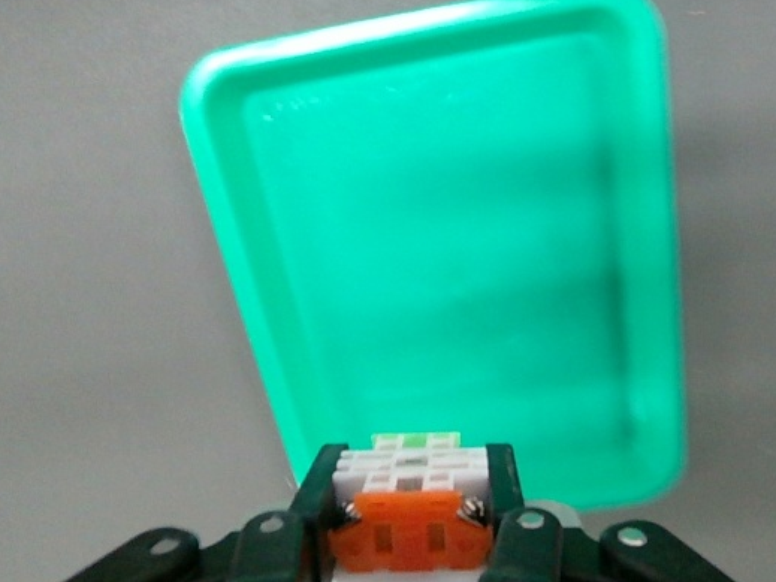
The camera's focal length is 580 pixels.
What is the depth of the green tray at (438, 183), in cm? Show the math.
True size: about 26.9 cm
Opposite edges: (240, 304), (675, 229)
Size in the image = sqrt((675 - 240)^2 + (304 - 229)^2) = 441 px
Depth = focal length * true size / size in the image = 580 * 26.9 / 441 = 35.4 cm
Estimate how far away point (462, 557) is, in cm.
12.0
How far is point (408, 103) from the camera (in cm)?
34.6
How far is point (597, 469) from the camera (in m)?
0.414
